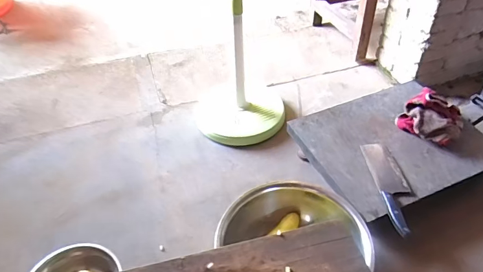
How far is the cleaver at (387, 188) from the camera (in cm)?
100.6
